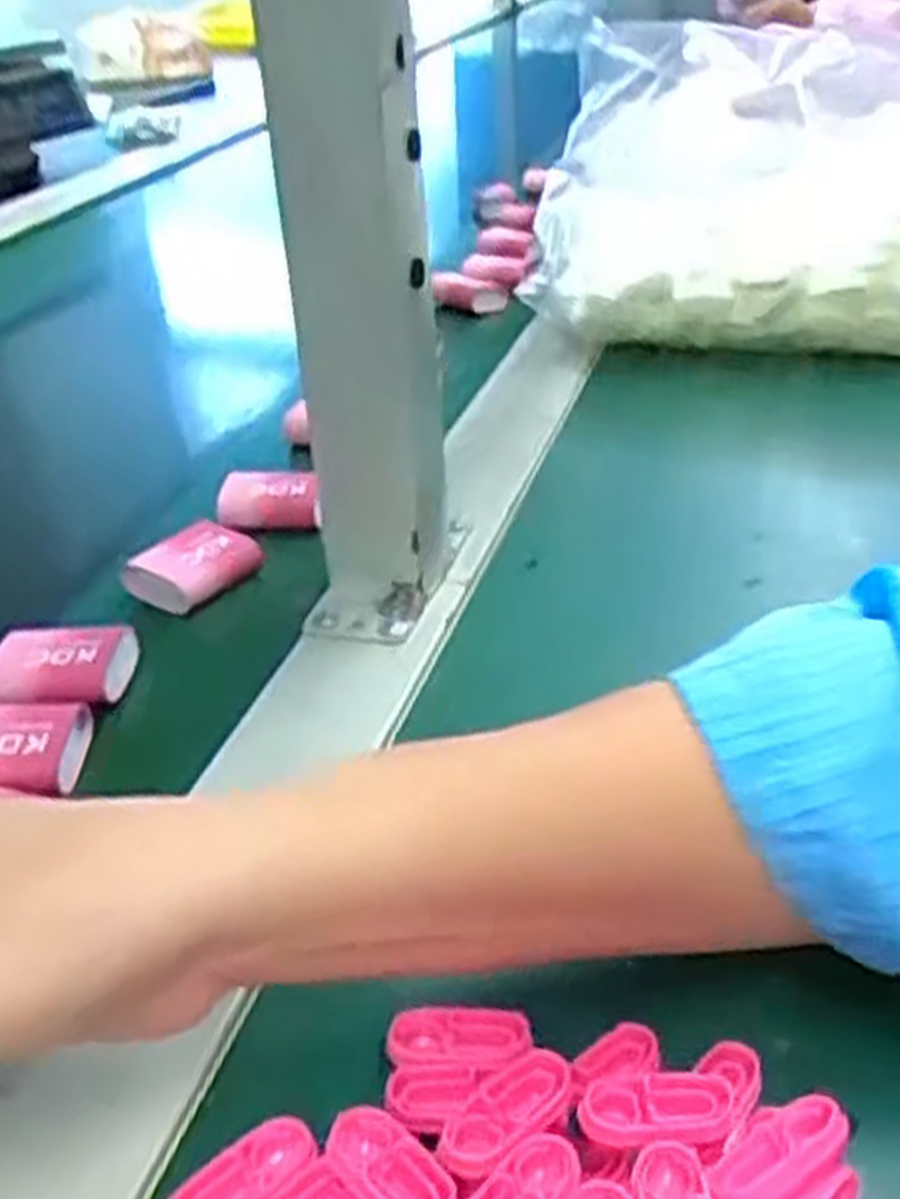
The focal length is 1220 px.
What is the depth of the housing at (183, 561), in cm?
47.8
